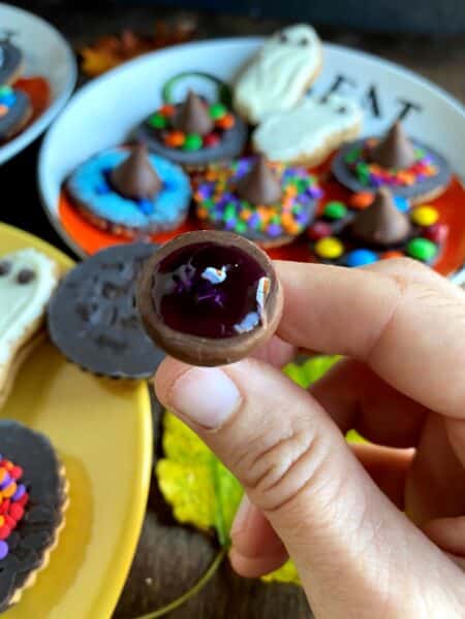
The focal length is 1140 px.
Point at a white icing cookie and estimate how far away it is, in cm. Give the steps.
Location: (308, 130)
Edges: (254, 148), (362, 112)
Apparent size = √((362 − 254)² + (148 − 112)²) = 114 px
True size ≈ 5.1 cm
Distance = focal length × true size / apparent size = 1140 × 5.1 / 114 = 51.0 cm
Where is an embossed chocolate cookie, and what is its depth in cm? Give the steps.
Location: (104, 315)
Edges: (100, 252), (107, 376)
Apparent size = √((107 − 100)² + (376 − 252)²) = 124 px
True size ≈ 4.3 cm
Distance = focal length × true size / apparent size = 1140 × 4.3 / 124 = 39.5 cm
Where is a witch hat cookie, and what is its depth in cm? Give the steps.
Location: (393, 166)
Edges: (334, 158), (450, 174)
Apparent size = √((450 − 334)² + (174 − 158)²) = 117 px
True size ≈ 5.1 cm
Distance = focal length × true size / apparent size = 1140 × 5.1 / 117 = 49.7 cm
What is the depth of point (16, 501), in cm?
35.1
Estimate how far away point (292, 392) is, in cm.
31.5
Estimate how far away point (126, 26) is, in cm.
57.6
